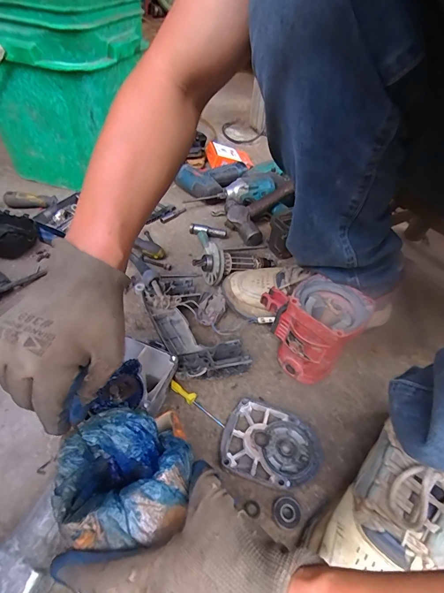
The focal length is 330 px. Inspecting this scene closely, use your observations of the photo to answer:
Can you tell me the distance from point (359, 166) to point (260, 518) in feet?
1.234

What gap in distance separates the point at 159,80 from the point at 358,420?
471 mm

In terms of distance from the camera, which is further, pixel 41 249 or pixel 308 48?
pixel 41 249

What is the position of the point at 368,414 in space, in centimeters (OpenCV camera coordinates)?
(20.6, 16.5, 46.2)

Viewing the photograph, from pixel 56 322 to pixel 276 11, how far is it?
256 millimetres

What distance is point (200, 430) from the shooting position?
42.6 cm

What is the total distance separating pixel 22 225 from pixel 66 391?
1.836ft

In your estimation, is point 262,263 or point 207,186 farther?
point 207,186

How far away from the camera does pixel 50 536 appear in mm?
300

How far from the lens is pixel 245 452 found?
0.397 meters

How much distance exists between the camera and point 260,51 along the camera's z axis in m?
0.252

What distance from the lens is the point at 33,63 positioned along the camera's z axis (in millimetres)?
580

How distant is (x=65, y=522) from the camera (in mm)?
234

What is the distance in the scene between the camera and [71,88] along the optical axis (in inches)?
23.93

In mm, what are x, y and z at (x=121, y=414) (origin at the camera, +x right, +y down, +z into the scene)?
(-94, 109, 306)

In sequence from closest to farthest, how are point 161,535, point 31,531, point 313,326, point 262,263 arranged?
point 161,535
point 31,531
point 313,326
point 262,263

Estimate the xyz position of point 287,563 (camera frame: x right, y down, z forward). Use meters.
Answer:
(0.036, 0.145, 0.179)

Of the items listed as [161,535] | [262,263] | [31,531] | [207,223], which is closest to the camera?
[161,535]

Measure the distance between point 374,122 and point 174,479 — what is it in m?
0.315

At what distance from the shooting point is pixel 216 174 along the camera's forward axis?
817mm

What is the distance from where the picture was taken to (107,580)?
209mm

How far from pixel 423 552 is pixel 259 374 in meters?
0.260

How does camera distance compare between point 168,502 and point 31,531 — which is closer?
point 168,502
